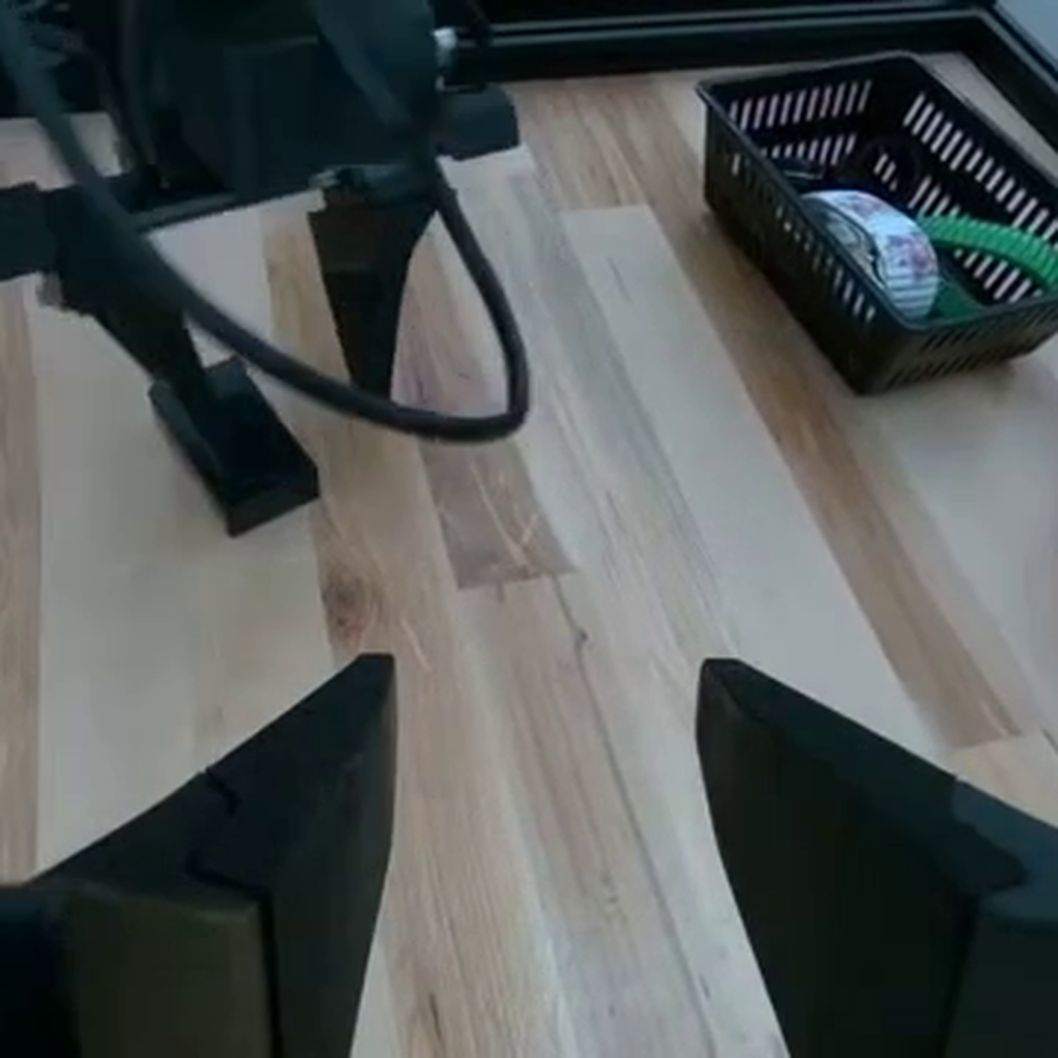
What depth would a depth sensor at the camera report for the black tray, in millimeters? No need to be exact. 432 millimeters
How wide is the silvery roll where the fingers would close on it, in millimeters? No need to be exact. 25 millimeters
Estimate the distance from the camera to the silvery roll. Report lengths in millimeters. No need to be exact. 343 millimeters
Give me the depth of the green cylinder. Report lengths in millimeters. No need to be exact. 366 millimeters
